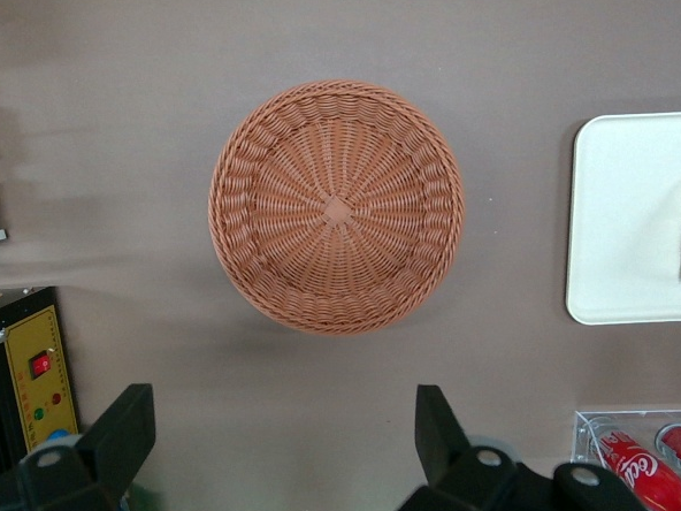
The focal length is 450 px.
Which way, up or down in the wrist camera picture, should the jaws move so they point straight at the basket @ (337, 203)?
up
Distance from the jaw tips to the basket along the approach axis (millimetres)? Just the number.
403
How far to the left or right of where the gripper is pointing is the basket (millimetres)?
right: 34
